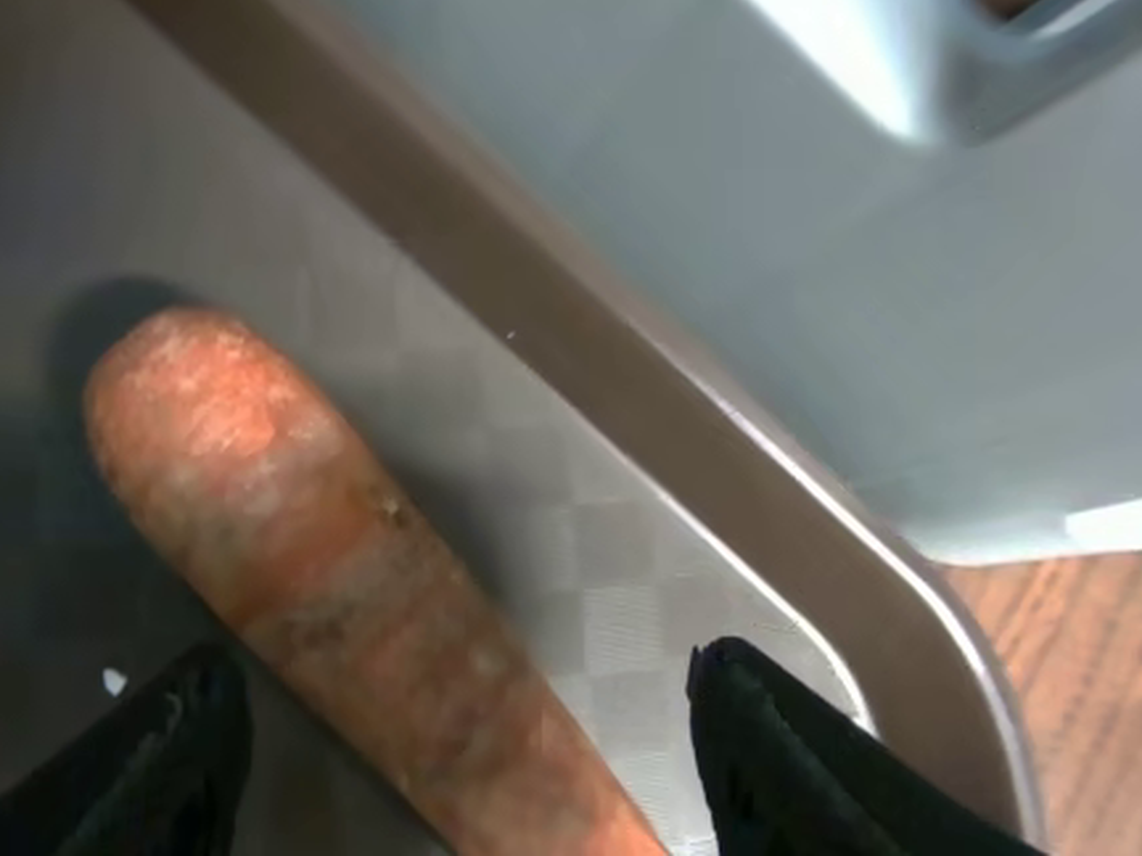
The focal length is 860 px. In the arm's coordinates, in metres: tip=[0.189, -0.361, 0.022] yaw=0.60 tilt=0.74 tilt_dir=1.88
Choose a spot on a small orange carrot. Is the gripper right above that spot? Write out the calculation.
Small orange carrot: at (305, 553)
Where the gripper would land: (450, 683)
Error right in the image ~ -0.017 m
Error up in the image ~ 0.014 m
Image right, in the arm's axes = (cos(yaw), sin(yaw)) = (cos(0.60), sin(0.60)) = (0.825, 0.565)
Image up, in the arm's axes = (-sin(yaw), cos(yaw)) = (-0.565, 0.825)
Move = error right * image right + error up * image up = -0.017 * (0.825, 0.565) + 0.014 * (-0.565, 0.825) = (-0.022, 0.002) m
Target = tip + move = (0.189, -0.361) + (-0.022, 0.002) = (0.167, -0.359) m
Length of the move = sqrt((-0.022)**2 + 0.002**2) = 0.022 m
Lined up (within 0.02 m)? 0.022 >= 0.02, so no
